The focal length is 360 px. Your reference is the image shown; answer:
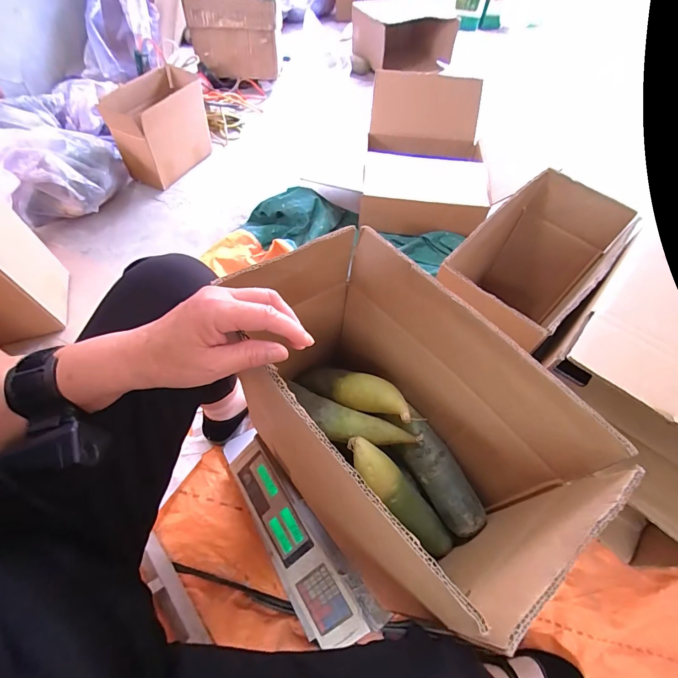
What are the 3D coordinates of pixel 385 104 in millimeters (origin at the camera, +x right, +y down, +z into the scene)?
(157, -790, 1224)

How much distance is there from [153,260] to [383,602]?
52.9 centimetres

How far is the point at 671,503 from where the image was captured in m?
0.513

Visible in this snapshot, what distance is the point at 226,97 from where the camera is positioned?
143.8 cm

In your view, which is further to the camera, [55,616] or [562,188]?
[562,188]

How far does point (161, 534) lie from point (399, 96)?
137.9 cm

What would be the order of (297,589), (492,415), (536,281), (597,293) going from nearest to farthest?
(492,415), (597,293), (297,589), (536,281)

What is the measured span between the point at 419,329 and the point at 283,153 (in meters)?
1.297

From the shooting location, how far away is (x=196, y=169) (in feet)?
4.219

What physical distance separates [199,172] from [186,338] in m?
1.236

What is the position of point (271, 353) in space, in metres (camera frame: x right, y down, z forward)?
(-0.051, 0.011, 0.272)

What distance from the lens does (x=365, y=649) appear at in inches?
11.74

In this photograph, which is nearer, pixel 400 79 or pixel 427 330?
pixel 427 330

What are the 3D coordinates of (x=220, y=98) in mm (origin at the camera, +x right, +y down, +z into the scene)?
(-458, -931, 1404)

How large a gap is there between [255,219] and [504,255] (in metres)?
0.703

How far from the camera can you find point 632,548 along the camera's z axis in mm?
659

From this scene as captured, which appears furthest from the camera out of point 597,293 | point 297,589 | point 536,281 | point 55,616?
point 536,281

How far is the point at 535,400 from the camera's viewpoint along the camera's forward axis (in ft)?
1.102

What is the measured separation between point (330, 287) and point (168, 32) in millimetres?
2109

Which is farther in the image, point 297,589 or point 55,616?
point 297,589

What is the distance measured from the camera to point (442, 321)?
15.73 inches

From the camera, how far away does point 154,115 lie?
1.103 m

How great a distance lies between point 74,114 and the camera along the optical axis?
1.184 m
